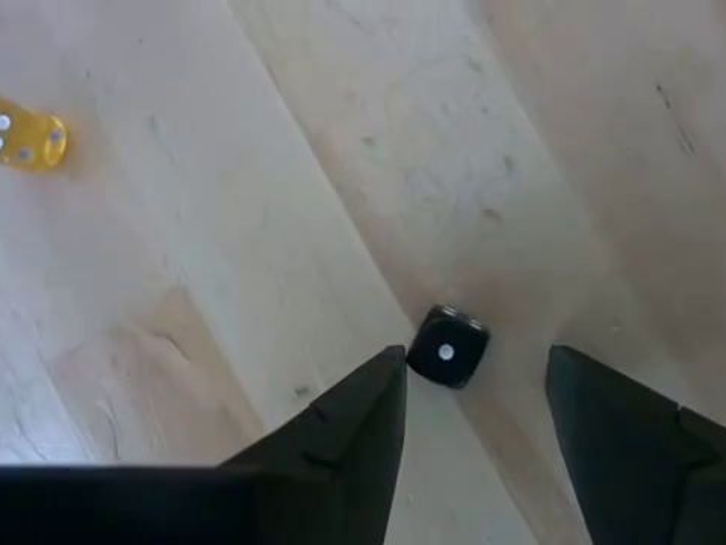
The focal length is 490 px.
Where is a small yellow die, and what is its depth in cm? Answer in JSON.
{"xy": [12, 135], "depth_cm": 10.9}
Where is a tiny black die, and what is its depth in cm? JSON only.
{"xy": [448, 347], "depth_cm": 10.4}
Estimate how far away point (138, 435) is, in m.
0.119
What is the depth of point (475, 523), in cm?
11.2
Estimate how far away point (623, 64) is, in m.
0.104
